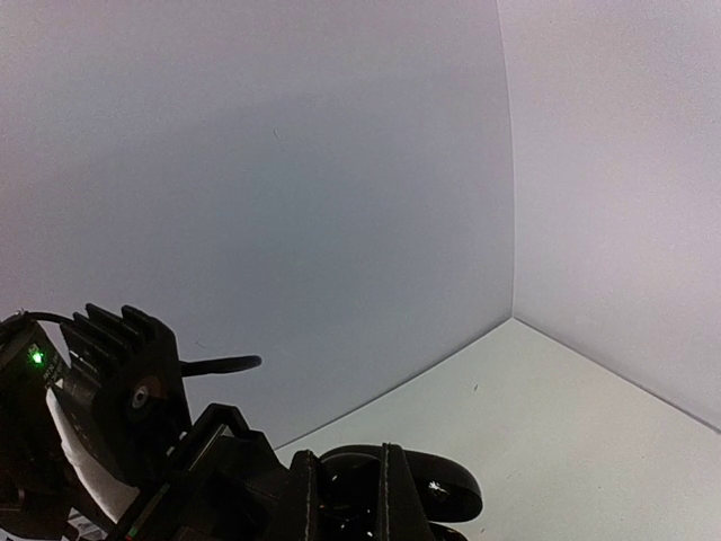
**Question:** what is distance between point (91,284) and point (246,410)
Measure in cm. Roughly is fine. Just the number.
**Answer:** 27

**Question:** When you look at this picture and think about how far things are from the camera, which would you say is nearer, point (208,481) or point (246,410)?
**Answer:** point (208,481)

**Question:** Let me know the depth of point (596,467). Measure in cm. Roughly is fine. Just the number.
**Answer:** 41

**Question:** How far from point (232,44) is point (208,481)? Measure in cm. Roughly is fine. Just the number.
**Answer:** 40

**Question:** How far away from the viewer does point (91,284) sit? Measure in cm. Roughly is fine. Just the number.
**Answer:** 36

**Question:** If you stretched a string from point (596,467) straight to point (268,231), how long would it be? Measure in cm. Roughly is fine. Just the number.
**Answer:** 54

**Question:** If you measured from the camera, would point (232,44) or point (532,298) be closer?
**Answer:** point (232,44)

